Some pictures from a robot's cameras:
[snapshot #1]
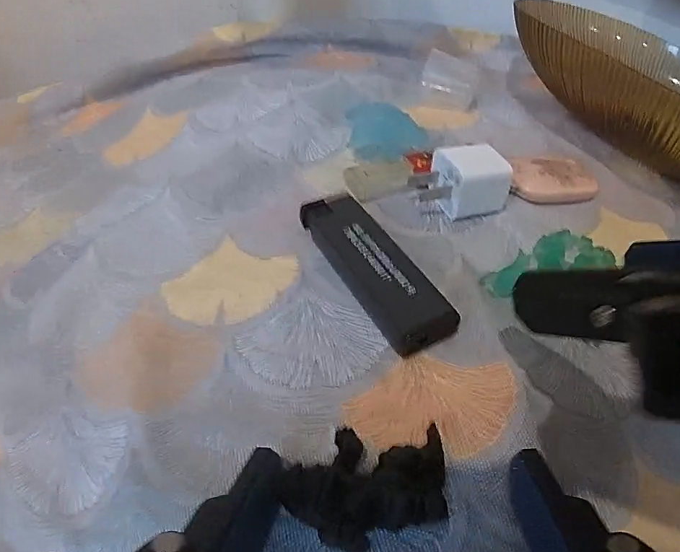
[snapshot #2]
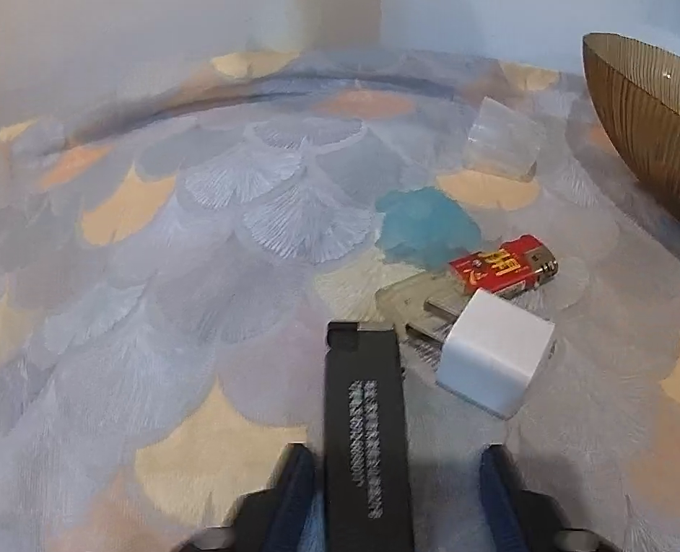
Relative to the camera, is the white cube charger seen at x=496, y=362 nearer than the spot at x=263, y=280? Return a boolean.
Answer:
true
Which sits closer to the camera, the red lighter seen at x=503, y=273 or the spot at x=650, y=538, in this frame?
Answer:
the spot at x=650, y=538
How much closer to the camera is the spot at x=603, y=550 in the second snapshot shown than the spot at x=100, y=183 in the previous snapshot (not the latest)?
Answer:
16.8 cm
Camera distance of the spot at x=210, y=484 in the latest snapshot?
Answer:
11.8 cm
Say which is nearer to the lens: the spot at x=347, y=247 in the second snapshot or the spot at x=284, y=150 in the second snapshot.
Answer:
the spot at x=347, y=247 in the second snapshot
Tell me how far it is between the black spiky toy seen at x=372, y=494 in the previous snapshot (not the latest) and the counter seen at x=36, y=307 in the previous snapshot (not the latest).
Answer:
16.6 cm
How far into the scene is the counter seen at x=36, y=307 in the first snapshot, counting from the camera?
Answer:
16.7 cm
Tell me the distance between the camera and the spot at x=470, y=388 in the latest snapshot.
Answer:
13.1 cm
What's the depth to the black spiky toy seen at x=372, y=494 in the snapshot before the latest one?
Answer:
10.1 cm
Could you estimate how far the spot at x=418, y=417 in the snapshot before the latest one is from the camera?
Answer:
13.1 cm
